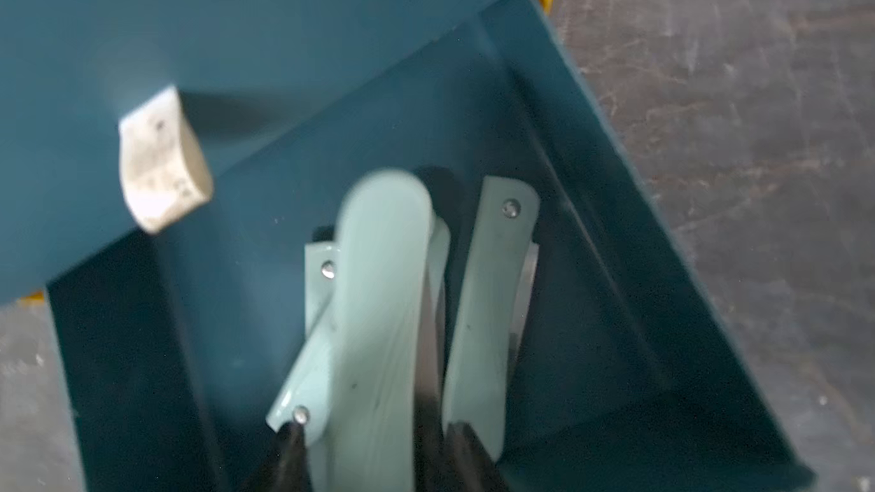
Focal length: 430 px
What forward advance puts the fingertips level with the open bottom drawer at (617, 289)?
6.1 centimeters.
Sideways move to line up with the open bottom drawer at (617, 289), please.
Right 8.4 centimeters.
